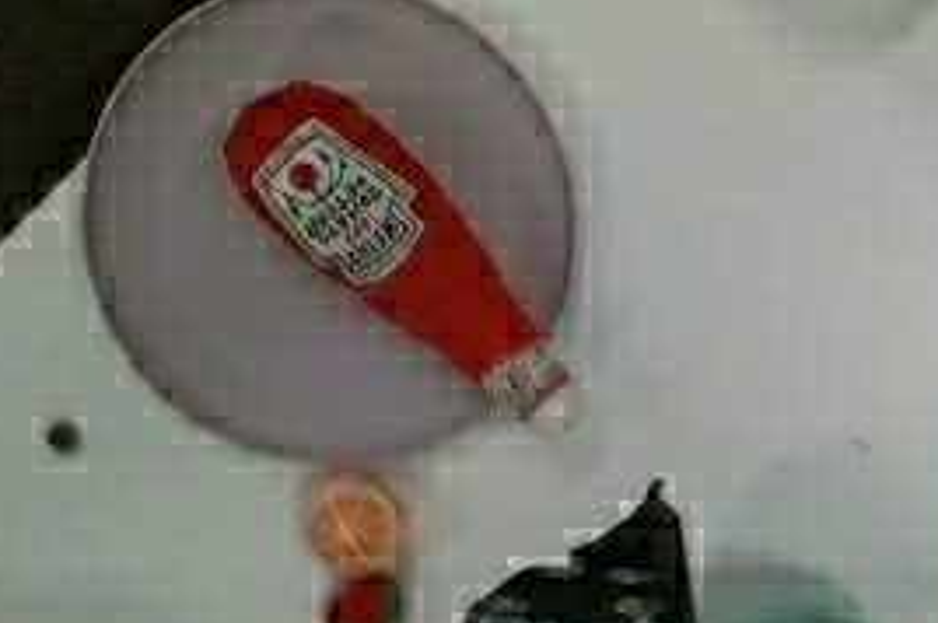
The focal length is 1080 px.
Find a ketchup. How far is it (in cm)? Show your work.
Location: (390, 257)
Edges: (253, 103), (550, 400)
Apparent span = √((550 − 253)² + (400 − 103)²) = 420 px
Physical span ≈ 19.1 cm
Distance = focal length × physical span / apparent span = 1080 × 19.1 / 420 = 49.1 cm
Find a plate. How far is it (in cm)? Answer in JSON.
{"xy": [180, 309], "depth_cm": 52.7}
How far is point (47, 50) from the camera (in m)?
1.136
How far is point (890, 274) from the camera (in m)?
0.550
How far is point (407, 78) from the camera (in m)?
0.526
